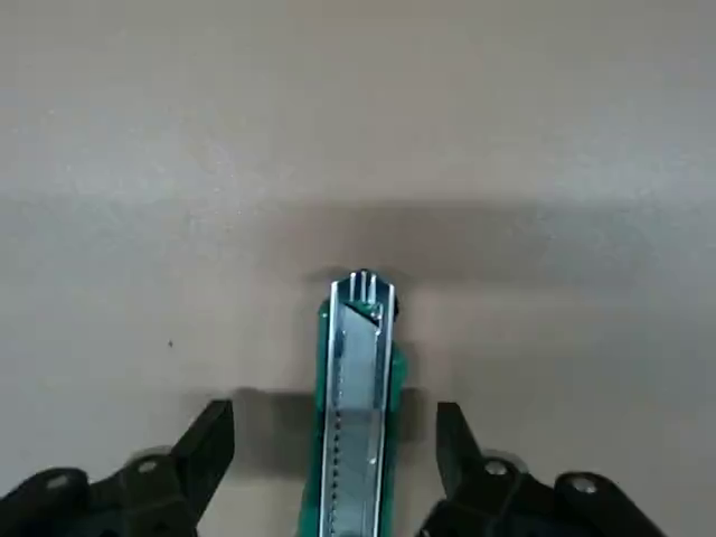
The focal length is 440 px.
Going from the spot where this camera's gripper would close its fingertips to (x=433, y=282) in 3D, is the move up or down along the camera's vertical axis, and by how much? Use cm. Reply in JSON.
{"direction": "up", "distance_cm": 4.8}

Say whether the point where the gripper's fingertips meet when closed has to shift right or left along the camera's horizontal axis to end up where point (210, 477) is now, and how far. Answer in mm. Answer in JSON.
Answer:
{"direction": "left", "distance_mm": 34}

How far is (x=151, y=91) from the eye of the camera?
149mm

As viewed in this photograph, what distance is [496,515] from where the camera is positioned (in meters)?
0.079

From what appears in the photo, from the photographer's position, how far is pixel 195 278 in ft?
0.513

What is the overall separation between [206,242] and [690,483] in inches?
7.96

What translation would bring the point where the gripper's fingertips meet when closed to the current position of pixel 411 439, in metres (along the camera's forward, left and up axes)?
(0.006, -0.027, -0.011)

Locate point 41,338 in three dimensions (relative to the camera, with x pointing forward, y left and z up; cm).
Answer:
(15.8, 11.7, -2.3)

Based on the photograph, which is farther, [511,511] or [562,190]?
[562,190]

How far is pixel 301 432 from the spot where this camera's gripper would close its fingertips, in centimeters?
1.7

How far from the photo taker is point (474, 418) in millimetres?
161

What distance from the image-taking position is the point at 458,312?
0.158 meters

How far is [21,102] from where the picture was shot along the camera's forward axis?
15.0cm

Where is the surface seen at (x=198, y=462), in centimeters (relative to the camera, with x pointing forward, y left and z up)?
(11.4, 4.3, -5.0)

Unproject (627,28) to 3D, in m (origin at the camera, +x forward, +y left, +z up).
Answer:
(0.147, -0.091, 0.084)

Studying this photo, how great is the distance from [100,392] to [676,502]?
0.222m

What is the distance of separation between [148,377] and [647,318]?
0.608ft

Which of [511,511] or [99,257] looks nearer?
[511,511]

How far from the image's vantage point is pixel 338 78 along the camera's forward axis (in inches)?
5.87

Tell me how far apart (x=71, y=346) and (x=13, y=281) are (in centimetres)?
3.1

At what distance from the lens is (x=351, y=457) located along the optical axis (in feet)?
0.470

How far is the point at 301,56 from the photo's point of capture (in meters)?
0.148

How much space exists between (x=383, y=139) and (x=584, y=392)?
119 millimetres

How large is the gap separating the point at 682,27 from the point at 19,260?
0.808 feet

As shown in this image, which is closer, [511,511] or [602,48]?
[511,511]
